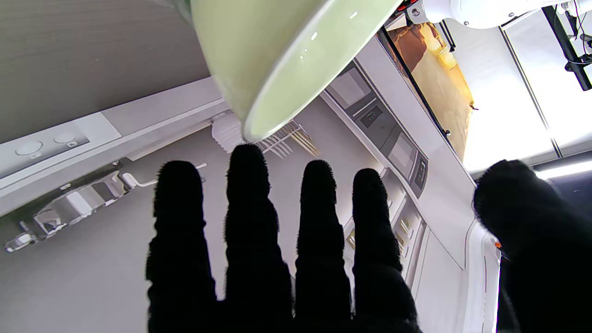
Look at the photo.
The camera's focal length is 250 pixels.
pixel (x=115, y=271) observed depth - 14.3 inches
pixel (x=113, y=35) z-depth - 11.5 inches
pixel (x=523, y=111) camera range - 133.9 inches
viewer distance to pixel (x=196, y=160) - 19.3 inches
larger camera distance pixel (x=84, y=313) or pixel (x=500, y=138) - pixel (x=500, y=138)
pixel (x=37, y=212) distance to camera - 13.6 inches
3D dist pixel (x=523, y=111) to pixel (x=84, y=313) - 181.2 inches
